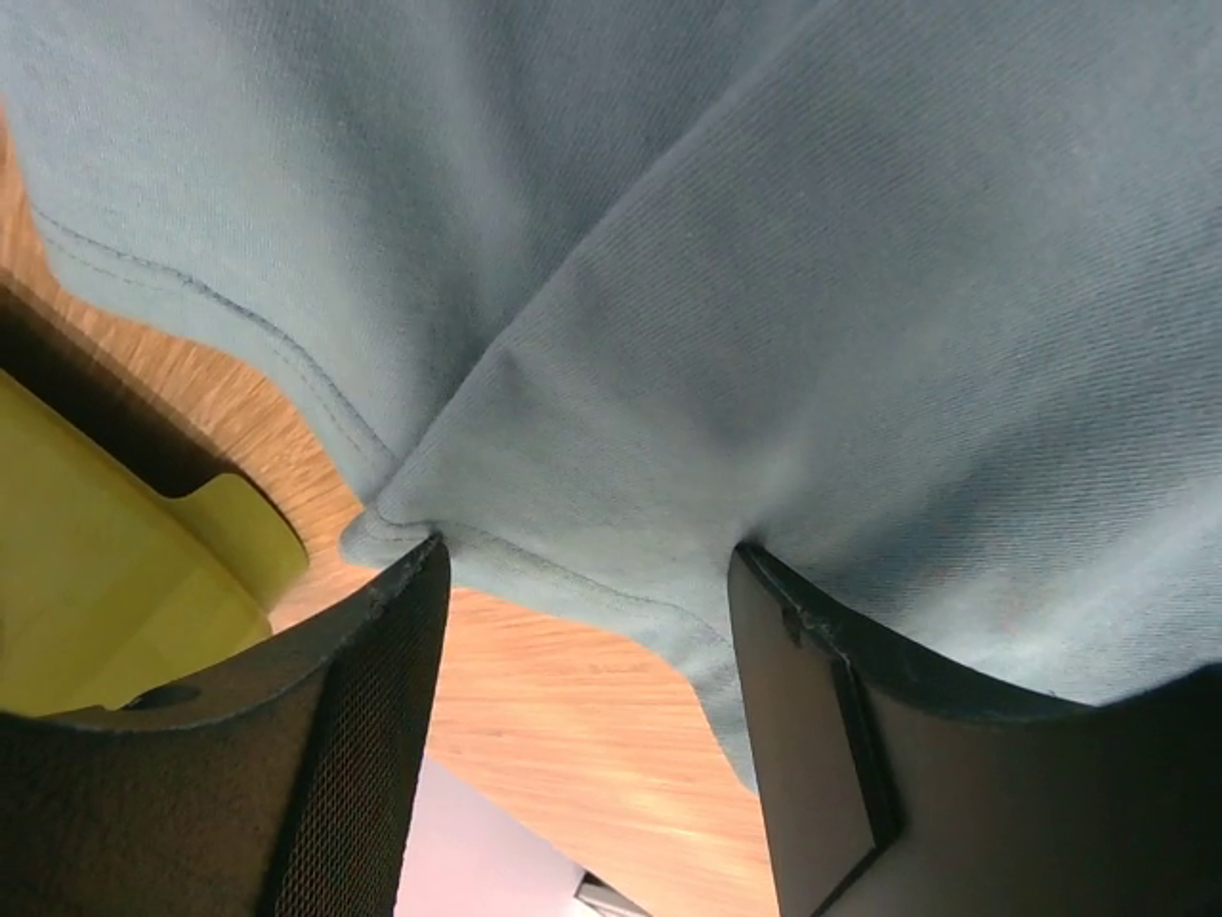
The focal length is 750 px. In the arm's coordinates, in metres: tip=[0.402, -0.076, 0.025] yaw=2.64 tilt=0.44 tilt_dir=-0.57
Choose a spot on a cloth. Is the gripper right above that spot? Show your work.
Cloth: at (625, 287)
Where the gripper would land: (599, 548)
Error right in the picture ≈ 0.004 m
Error up in the picture ≈ 0.063 m
Picture right, in the arm's axes = (cos(yaw), sin(yaw)) = (cos(2.64), sin(2.64)) = (-0.877, 0.481)
Picture up, in the arm's axes = (-sin(yaw), cos(yaw)) = (-0.481, -0.877)
Move = error right * picture right + error up * picture up = 0.004 * (-0.877, 0.481) + 0.063 * (-0.481, -0.877) = (-0.034, -0.053) m
Target = tip + move = (0.402, -0.076) + (-0.034, -0.053) = (0.368, -0.129) m
Distance to move = sqrt((-0.034)^2 + (-0.053)^2) = 0.063 m
Lined up (within 0.02 m)? 0.063 >= 0.02, so no
